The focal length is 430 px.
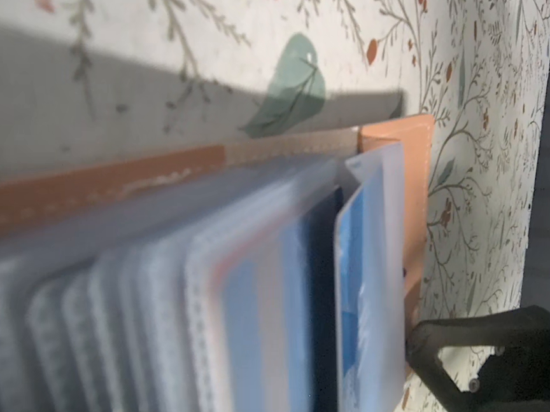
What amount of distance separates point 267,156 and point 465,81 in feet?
0.57

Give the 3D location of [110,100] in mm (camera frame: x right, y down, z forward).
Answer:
(-24, -15, 72)

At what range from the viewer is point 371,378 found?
0.11 meters

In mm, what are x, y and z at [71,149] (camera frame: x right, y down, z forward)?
(-29, -7, 68)

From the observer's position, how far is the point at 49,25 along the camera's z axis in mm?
65

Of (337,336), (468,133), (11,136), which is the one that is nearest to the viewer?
(11,136)

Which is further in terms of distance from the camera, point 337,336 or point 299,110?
point 299,110

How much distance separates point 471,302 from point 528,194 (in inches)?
10.60

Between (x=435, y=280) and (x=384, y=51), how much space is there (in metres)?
0.13

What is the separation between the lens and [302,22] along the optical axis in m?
0.11

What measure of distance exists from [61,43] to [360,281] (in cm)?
7.1

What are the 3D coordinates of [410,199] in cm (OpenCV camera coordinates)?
(4.8, -0.2, 14.3)

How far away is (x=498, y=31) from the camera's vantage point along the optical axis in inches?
10.87

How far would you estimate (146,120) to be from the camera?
77mm

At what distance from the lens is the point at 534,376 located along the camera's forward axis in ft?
0.56

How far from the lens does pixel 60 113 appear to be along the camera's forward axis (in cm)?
6.7

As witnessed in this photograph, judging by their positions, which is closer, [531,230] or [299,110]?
[299,110]

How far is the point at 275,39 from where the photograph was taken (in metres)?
0.10

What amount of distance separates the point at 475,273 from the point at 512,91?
0.15 meters

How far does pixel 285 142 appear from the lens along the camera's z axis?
0.11 metres

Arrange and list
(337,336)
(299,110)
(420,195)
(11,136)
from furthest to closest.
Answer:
(420,195)
(299,110)
(337,336)
(11,136)

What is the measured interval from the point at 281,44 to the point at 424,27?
97 millimetres

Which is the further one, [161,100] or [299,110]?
[299,110]
